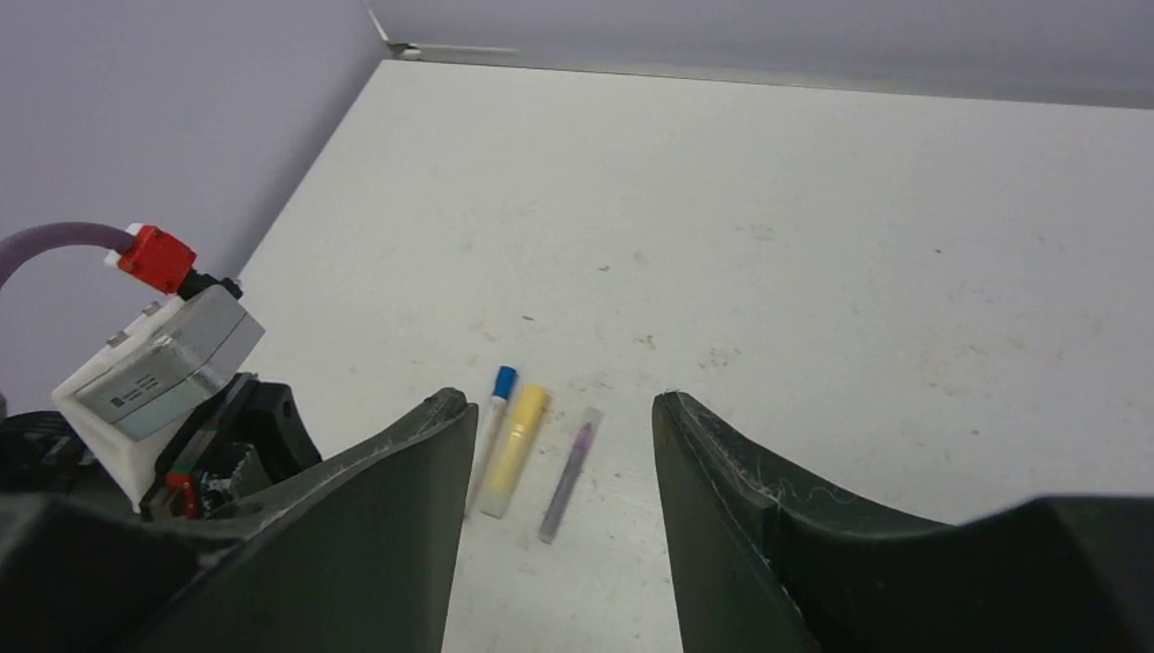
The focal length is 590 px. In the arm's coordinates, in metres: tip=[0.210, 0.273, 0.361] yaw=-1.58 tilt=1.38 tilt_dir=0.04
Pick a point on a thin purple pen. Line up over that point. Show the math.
Thin purple pen: pixel (591, 421)
Going straight down, the gripper lands at: (676, 566)
Gap right in the image: about -0.066 m
Gap up in the image: about 0.123 m
Image right, in the arm's axes = (cos(yaw), sin(yaw)) = (cos(-1.58), sin(-1.58)) = (-0.009, -1.000)
Image up, in the arm's axes = (-sin(yaw), cos(yaw)) = (1.000, -0.009)
Move = gap right * image right + gap up * image up = -0.066 * (-0.009, -1.000) + 0.123 * (1.000, -0.009) = (0.124, 0.065) m
New position = tip + move = (0.210, 0.273) + (0.124, 0.065) = (0.334, 0.338) m
Distance to move = sqrt(0.124^2 + 0.065^2) = 0.140 m
Lined up already (within 0.02 m)? 0.140 >= 0.02, so no
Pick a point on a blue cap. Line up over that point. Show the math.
Blue cap: pixel (506, 374)
Going straight down, the gripper lands at: (676, 566)
Gap right in the image: about -0.145 m
Gap up in the image: about 0.172 m
Image right, in the arm's axes = (cos(yaw), sin(yaw)) = (cos(-1.58), sin(-1.58)) = (-0.009, -1.000)
Image up, in the arm's axes = (-sin(yaw), cos(yaw)) = (1.000, -0.009)
Move = gap right * image right + gap up * image up = -0.145 * (-0.009, -1.000) + 0.172 * (1.000, -0.009) = (0.173, 0.143) m
New position = tip + move = (0.210, 0.273) + (0.173, 0.143) = (0.383, 0.416) m
Distance to move = sqrt(0.173^2 + 0.143^2) = 0.224 m
Lined up already (within 0.02 m)? 0.224 >= 0.02, so no
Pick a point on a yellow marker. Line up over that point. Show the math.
Yellow marker: pixel (510, 459)
Going straight down, the gripper lands at: (676, 566)
Gap right in the image: about -0.137 m
Gap up in the image: about 0.092 m
Image right, in the arm's axes = (cos(yaw), sin(yaw)) = (cos(-1.58), sin(-1.58)) = (-0.009, -1.000)
Image up, in the arm's axes = (-sin(yaw), cos(yaw)) = (1.000, -0.009)
Move = gap right * image right + gap up * image up = -0.137 * (-0.009, -1.000) + 0.092 * (1.000, -0.009) = (0.093, 0.136) m
New position = tip + move = (0.210, 0.273) + (0.093, 0.136) = (0.303, 0.409) m
Distance to move = sqrt(0.093^2 + 0.136^2) = 0.165 m
Lined up already (within 0.02 m)? 0.165 >= 0.02, so no
